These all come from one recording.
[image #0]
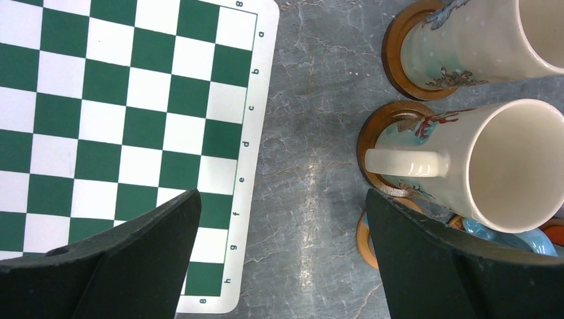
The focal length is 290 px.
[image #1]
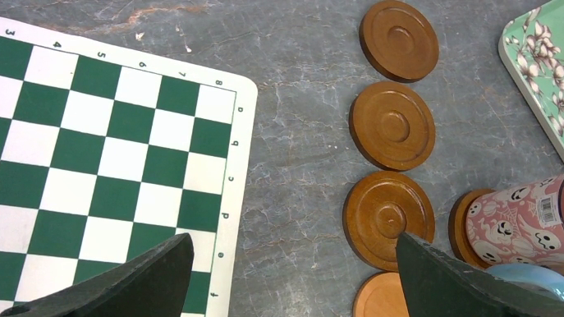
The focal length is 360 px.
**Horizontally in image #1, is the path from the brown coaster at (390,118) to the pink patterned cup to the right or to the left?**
right

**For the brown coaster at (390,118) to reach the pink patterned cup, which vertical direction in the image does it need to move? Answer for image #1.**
down

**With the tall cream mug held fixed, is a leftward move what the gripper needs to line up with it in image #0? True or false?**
false

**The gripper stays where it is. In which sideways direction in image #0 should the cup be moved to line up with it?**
left

